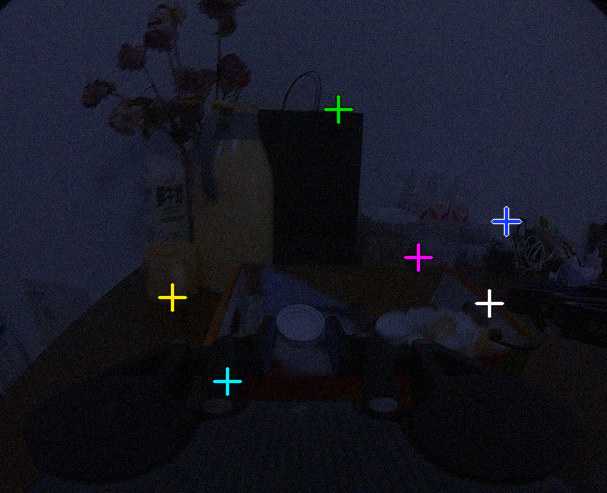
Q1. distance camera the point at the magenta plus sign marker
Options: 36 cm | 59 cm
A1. 59 cm

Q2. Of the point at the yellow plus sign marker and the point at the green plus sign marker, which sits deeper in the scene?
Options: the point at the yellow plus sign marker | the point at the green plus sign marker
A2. the point at the green plus sign marker

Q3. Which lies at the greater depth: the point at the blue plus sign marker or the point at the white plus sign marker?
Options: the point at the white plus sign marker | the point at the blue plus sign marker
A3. the point at the blue plus sign marker

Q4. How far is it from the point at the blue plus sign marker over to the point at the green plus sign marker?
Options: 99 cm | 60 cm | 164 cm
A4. 60 cm

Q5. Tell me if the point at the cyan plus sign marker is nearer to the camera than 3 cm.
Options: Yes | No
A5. No

